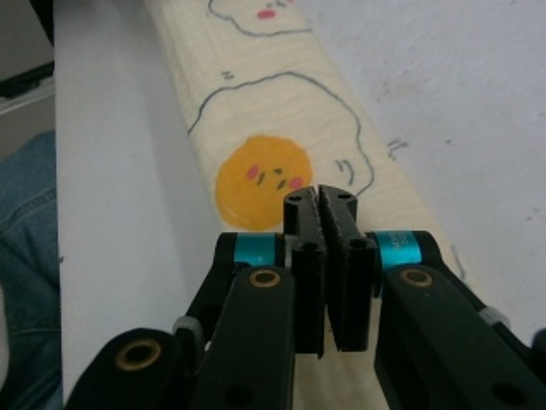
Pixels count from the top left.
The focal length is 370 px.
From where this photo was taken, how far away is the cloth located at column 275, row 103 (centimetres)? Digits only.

13.2

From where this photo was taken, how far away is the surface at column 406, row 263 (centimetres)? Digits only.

7.2

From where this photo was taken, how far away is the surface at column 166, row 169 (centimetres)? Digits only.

18.2

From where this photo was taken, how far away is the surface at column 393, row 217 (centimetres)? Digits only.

10.2

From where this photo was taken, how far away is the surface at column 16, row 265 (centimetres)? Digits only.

28.0

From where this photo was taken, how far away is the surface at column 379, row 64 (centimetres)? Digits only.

18.0

